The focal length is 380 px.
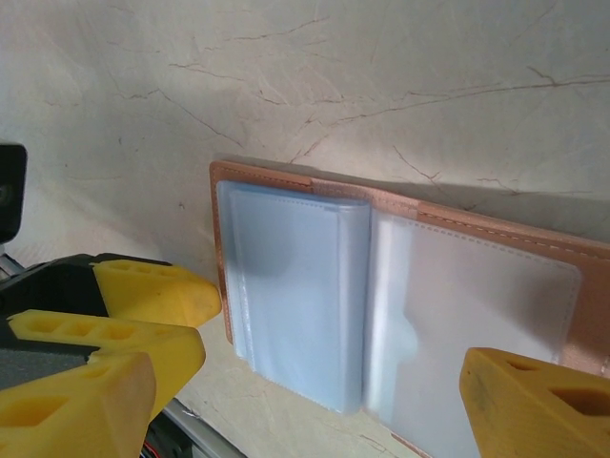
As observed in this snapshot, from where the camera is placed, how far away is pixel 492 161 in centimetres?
10.7

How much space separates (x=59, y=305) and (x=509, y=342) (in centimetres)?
19.4

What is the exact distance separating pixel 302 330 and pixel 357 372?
2.8cm

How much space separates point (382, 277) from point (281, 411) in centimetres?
12.4

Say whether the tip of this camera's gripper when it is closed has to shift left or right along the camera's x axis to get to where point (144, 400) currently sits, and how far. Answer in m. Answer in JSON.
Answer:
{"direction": "left", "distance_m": 0.039}

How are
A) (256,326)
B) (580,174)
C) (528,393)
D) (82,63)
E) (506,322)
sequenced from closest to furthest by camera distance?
(528,393) < (580,174) < (506,322) < (256,326) < (82,63)

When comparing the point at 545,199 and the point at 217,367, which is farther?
the point at 217,367

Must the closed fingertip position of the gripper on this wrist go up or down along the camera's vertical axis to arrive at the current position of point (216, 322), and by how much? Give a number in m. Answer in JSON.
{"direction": "down", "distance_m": 0.020}

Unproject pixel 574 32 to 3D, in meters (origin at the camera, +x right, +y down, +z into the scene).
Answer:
(0.064, -0.046, 0.087)

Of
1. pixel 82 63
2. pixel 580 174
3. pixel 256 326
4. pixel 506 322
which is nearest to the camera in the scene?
pixel 580 174

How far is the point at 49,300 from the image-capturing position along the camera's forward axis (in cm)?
17.5

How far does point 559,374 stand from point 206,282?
5.96 inches

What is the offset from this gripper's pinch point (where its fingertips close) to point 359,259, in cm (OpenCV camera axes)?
(1.9, -2.5, 4.1)

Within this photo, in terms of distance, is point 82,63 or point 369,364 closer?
point 369,364

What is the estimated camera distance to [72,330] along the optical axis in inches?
5.07

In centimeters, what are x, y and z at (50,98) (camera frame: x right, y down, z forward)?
(-17.6, -9.2, 26.0)

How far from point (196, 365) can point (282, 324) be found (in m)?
0.041

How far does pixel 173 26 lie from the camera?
6.49 inches

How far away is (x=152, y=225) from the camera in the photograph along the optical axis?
9.14 inches

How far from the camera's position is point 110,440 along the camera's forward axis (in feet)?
0.246

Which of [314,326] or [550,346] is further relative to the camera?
[314,326]

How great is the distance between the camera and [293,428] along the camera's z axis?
0.699ft

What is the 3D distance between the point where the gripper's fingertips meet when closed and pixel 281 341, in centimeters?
7.9

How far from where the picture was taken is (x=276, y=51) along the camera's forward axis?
0.451ft

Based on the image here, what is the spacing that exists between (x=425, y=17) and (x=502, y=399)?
9.9 centimetres

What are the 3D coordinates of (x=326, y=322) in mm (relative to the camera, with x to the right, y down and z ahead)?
(10, 37, 150)

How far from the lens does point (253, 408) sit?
0.763 ft
